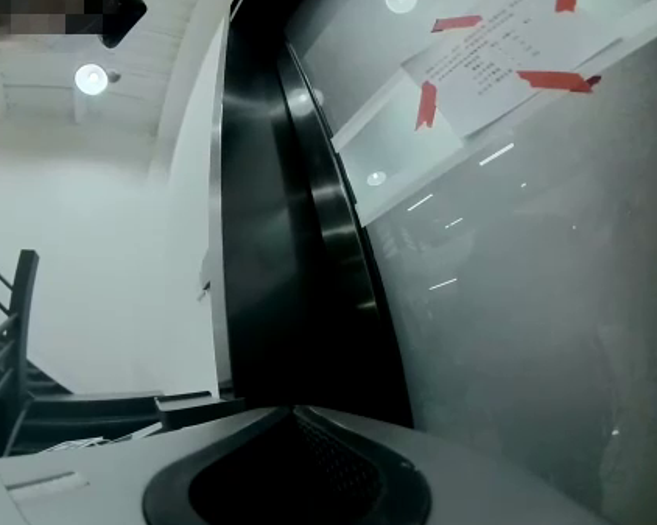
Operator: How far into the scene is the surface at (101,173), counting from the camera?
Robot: Around 2793 millimetres
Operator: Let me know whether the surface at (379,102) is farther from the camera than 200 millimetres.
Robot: Yes
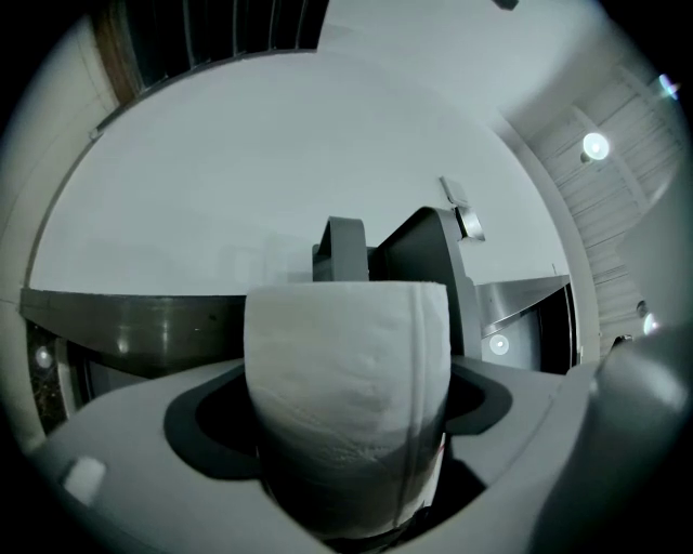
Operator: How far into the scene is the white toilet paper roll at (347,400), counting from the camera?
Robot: Around 63 millimetres
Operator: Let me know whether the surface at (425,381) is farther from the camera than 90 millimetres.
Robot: No
